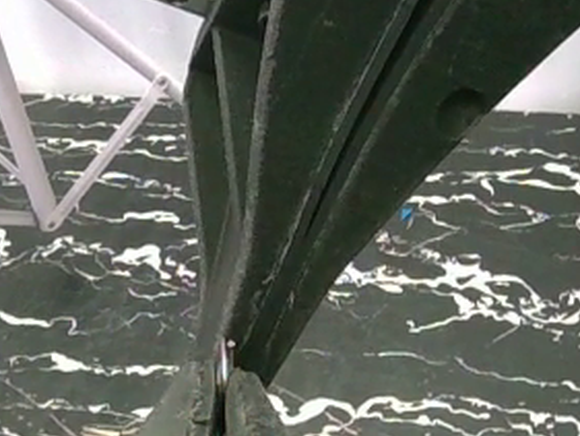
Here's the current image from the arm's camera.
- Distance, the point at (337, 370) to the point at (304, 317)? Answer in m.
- I'd say 0.403 m.
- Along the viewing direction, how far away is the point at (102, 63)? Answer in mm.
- The depth is 914 mm.
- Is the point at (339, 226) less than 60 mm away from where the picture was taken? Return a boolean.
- False
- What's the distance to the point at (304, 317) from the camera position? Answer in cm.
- Maybe 15.4 cm.
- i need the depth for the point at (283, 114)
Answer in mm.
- The depth is 135 mm.
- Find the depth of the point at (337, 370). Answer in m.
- Its depth is about 0.547 m.
